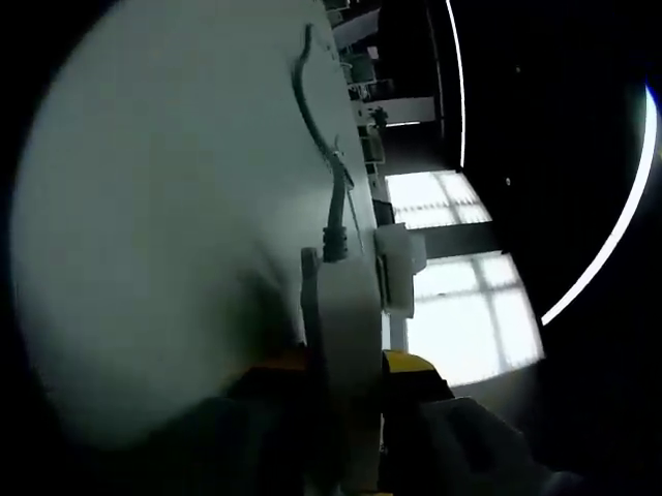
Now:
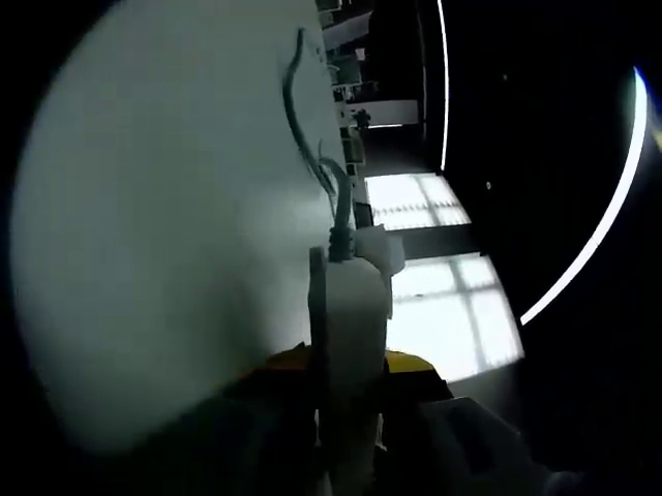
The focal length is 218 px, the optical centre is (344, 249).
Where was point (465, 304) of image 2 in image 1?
[487, 303]
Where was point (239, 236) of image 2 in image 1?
[251, 234]
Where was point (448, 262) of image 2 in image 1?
[470, 261]
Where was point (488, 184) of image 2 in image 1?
[508, 180]
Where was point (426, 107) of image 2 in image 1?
[443, 104]
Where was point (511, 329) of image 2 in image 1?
[532, 329]
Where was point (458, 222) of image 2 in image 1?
[479, 220]
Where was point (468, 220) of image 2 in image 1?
[488, 218]
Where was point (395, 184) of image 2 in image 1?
[415, 182]
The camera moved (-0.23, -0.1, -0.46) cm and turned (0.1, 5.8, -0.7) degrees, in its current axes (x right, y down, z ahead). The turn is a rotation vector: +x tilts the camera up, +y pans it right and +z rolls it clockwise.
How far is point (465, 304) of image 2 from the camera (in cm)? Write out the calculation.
Same point in image 1: (487, 303)
Lens distortion: too large to triangulate
Estimated depth ~ 249.2 cm
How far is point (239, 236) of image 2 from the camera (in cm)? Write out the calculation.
Same point in image 1: (251, 234)
Lens distortion: too large to triangulate
Estimated depth ~ 8.9 cm
